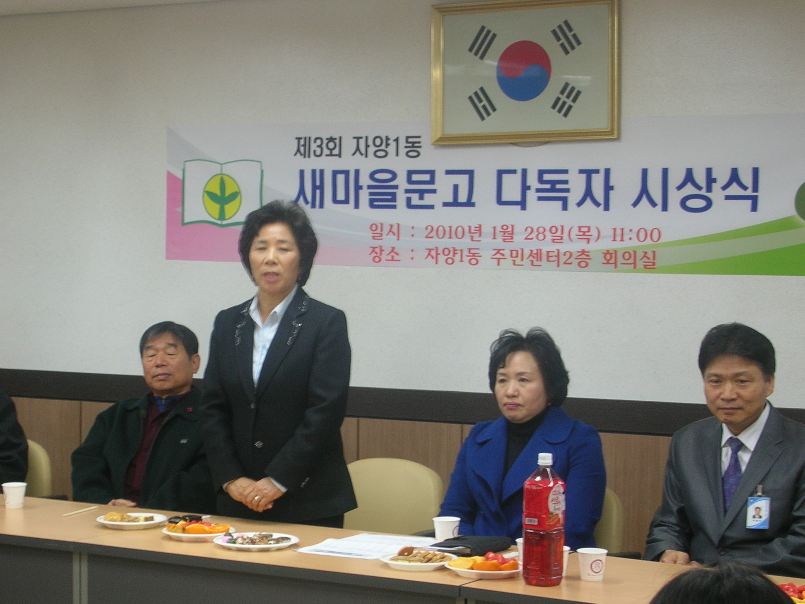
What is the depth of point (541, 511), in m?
4.869
